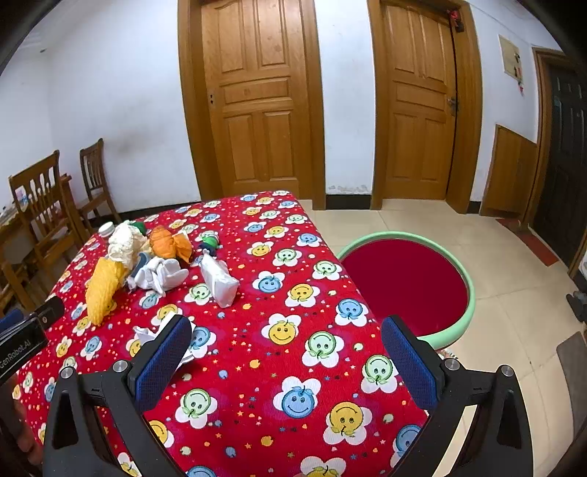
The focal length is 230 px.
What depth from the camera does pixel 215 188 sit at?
1780 millimetres

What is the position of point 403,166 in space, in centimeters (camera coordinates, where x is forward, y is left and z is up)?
(165.5, -97.9, 72.0)

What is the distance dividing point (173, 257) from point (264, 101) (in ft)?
5.323

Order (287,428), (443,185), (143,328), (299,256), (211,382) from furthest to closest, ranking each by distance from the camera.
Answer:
(443,185)
(299,256)
(143,328)
(211,382)
(287,428)

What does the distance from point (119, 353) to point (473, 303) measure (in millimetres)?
446

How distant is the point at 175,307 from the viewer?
0.243 m

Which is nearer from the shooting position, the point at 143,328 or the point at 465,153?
the point at 143,328

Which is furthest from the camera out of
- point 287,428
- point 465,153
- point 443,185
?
point 443,185

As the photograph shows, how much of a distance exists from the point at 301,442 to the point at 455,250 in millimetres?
1530

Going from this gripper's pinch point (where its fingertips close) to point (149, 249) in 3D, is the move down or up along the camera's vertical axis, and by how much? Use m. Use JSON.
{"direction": "up", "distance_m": 0.039}

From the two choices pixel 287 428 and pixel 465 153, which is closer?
pixel 287 428

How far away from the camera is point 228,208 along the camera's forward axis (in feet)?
1.550

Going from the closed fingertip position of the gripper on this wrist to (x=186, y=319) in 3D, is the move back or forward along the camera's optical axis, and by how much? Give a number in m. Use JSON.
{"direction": "back", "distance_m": 0.028}

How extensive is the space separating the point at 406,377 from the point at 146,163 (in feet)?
6.783

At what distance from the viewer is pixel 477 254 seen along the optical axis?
1130 mm

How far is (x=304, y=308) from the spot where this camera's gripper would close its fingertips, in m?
0.107

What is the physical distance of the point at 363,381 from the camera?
0.523 feet

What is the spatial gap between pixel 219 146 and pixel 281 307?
177.0cm

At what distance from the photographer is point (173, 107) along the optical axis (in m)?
1.266

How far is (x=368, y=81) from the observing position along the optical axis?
1112 mm

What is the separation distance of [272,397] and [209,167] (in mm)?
1800

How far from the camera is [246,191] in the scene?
1.875 meters

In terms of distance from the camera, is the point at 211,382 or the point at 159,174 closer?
the point at 211,382

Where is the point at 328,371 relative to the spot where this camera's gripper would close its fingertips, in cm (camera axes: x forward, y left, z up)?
(4.3, -3.3, -6.6)

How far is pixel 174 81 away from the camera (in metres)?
1.140

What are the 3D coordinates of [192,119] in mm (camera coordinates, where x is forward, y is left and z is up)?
(1329, 696, 947)

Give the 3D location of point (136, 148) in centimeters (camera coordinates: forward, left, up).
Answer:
(143.9, 127.5, 85.9)
